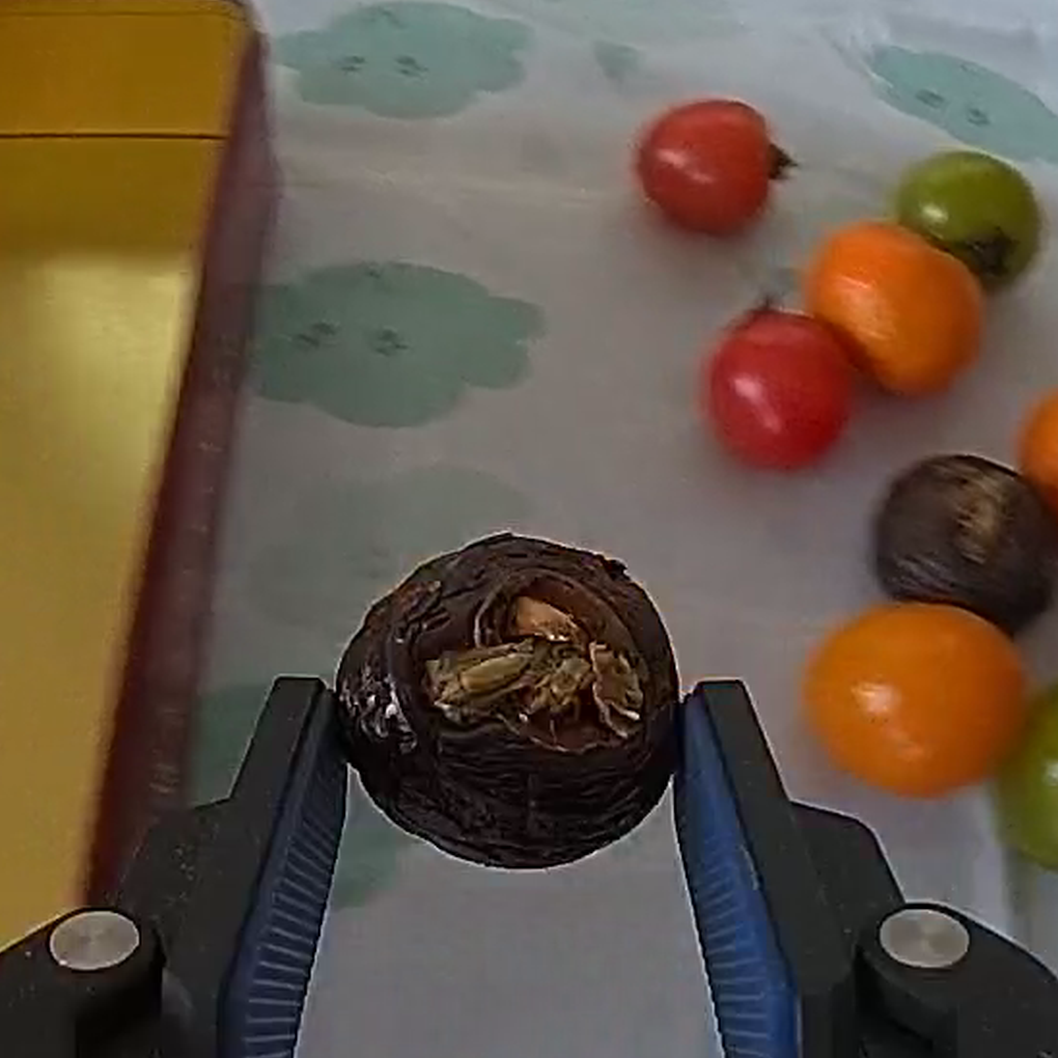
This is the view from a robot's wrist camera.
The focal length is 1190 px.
| the dark wrinkled fruit at (514,688) width across | 3.4 cm |
| the dark wrinkled fruit at (514,688) depth estimate | 11.0 cm |
